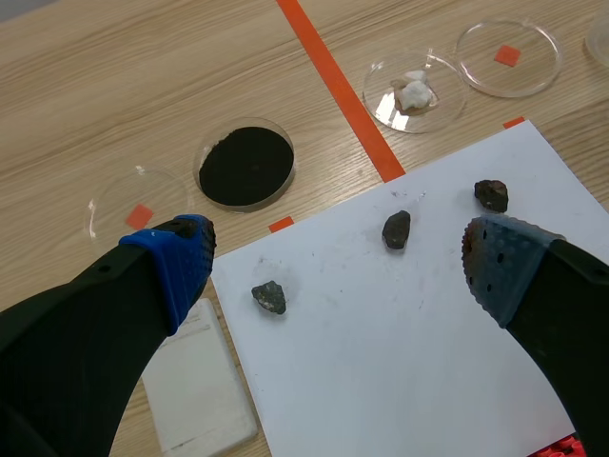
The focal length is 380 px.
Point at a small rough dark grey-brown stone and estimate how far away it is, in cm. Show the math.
Position in the image: (269, 295)
Opposite edges: (264, 283), (275, 313)
Span in the image = √((275 − 264)² + (313 − 283)²) = 32 px
True span ≈ 2.2 cm
Depth = focal length × true span ÷ span in the image = 380 × 2.2 ÷ 32 = 26.1 cm
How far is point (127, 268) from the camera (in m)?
0.081
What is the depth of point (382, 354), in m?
0.261
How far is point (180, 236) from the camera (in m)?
0.098
